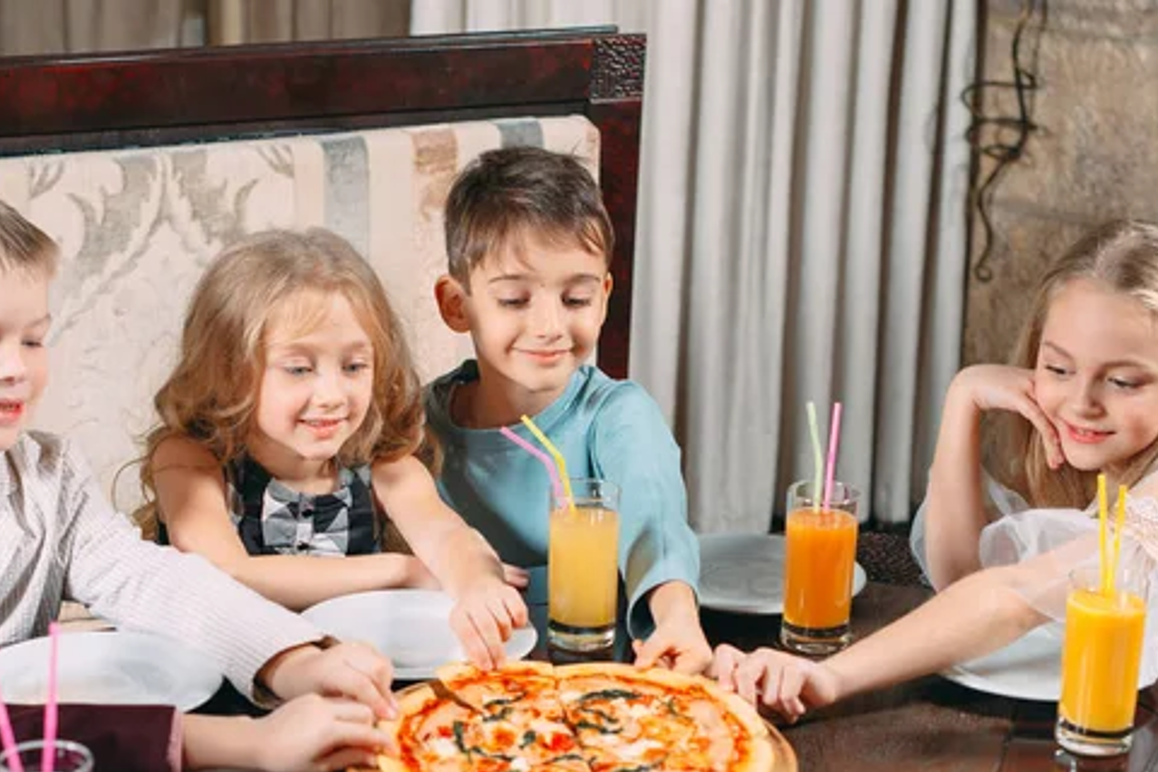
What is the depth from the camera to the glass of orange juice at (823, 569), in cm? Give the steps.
Edges: (834, 482), (826, 655)
Physical size across the line of sight ≈ 17.0 cm
Apparent size = √((834 − 826)² + (655 − 482)²) = 173 px
Focal length ≈ 2050 px
Depth = focal length × physical size / apparent size = 2050 × 17.0 / 173 = 201.4 cm
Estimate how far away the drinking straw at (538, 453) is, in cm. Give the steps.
Edges: (507, 426), (563, 508)
Physical size across the line of sight ≈ 10.7 cm
Apparent size = √((563 − 507)² + (508 − 426)²) = 99 px
Depth = focal length × physical size / apparent size = 2050 × 10.7 / 99 = 221.6 cm
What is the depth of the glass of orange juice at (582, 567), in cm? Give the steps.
Edges: (584, 478), (582, 654)
Physical size across the line of sight ≈ 17.2 cm
Apparent size = √((584 − 582)² + (654 − 478)²) = 176 px
Depth = focal length × physical size / apparent size = 2050 × 17.2 / 176 = 200.3 cm
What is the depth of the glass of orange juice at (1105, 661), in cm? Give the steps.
Edges: (1108, 589), (1093, 757)
Physical size across the line of sight ≈ 14.4 cm
Apparent size = √((1108 − 1093)² + (757 − 589)²) = 169 px
Depth = focal length × physical size / apparent size = 2050 × 14.4 / 169 = 174.7 cm
